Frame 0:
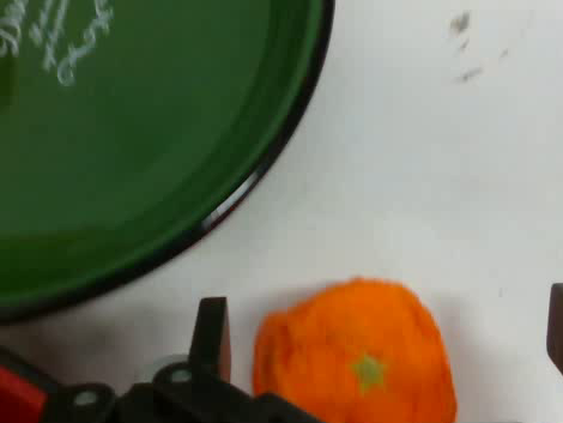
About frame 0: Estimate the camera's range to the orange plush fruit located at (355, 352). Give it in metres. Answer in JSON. {"result_m": 0.181}
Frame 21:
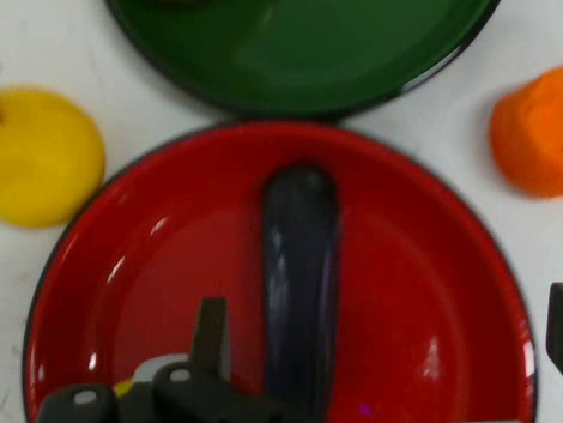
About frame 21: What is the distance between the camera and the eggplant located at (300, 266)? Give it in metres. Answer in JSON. {"result_m": 0.338}
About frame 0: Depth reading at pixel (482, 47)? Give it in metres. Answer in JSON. {"result_m": 0.261}
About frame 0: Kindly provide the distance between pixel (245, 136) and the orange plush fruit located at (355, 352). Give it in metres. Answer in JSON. {"result_m": 0.082}
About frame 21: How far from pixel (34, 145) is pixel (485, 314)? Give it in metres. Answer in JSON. {"result_m": 0.222}
